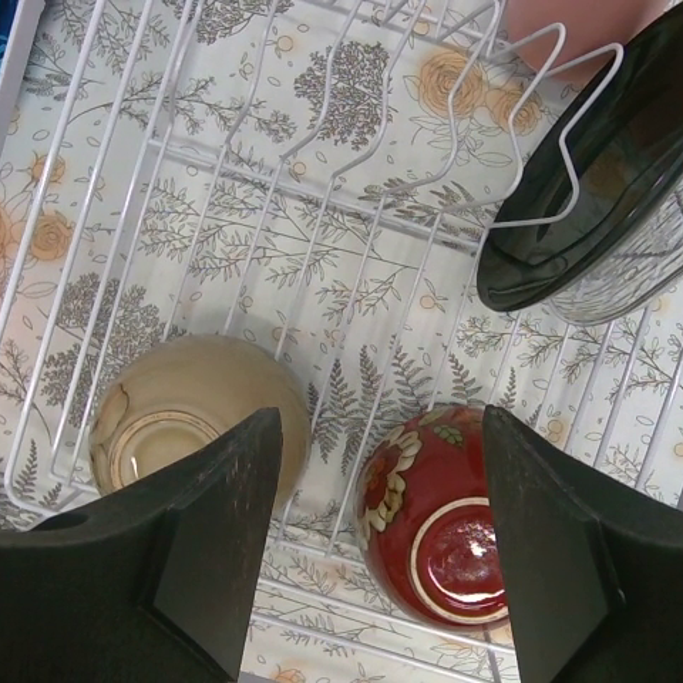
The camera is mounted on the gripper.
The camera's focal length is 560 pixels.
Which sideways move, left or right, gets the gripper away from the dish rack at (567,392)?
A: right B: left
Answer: B
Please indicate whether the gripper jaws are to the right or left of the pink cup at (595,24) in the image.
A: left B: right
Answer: A
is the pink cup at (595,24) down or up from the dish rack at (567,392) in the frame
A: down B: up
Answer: B
